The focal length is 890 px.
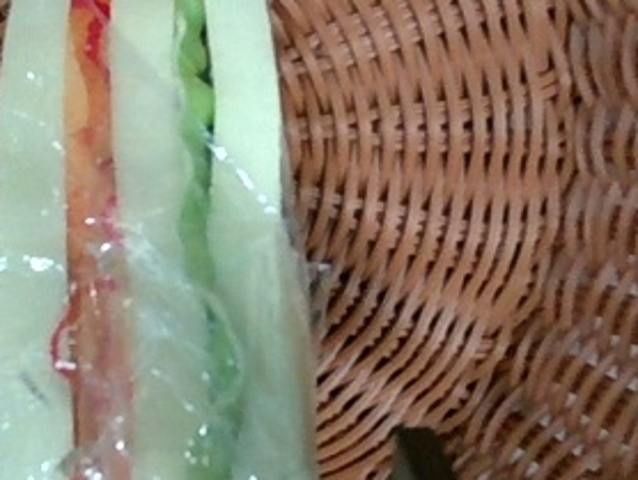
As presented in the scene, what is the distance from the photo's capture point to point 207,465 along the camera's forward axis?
0.131 meters

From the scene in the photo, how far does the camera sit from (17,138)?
0.140 metres

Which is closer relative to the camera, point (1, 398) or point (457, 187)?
point (1, 398)

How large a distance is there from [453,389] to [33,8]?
0.132 metres

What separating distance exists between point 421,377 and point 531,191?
52 millimetres

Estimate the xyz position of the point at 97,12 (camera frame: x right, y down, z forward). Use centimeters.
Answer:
(-3.7, -3.8, 14.5)

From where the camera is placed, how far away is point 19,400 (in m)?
0.129

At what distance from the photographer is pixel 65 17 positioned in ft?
0.476

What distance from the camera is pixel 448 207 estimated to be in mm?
203

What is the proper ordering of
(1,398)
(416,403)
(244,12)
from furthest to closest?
(416,403)
(244,12)
(1,398)

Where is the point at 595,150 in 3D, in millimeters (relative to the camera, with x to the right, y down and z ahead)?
(60, -20, 195)

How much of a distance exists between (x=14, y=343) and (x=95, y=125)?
0.036m

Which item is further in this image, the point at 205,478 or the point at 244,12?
the point at 244,12

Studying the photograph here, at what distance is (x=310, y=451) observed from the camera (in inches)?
5.64

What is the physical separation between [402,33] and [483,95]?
0.075 feet

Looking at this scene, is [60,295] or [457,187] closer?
[60,295]

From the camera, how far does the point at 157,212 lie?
0.453ft

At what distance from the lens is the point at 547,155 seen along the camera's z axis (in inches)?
7.92

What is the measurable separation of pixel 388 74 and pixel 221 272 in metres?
0.075

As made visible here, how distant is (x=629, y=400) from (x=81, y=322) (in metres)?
0.116

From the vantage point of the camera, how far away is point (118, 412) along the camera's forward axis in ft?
0.422

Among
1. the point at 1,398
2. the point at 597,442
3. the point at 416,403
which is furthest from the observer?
the point at 416,403

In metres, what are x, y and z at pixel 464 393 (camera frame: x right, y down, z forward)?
(0.035, 0.037, 0.220)
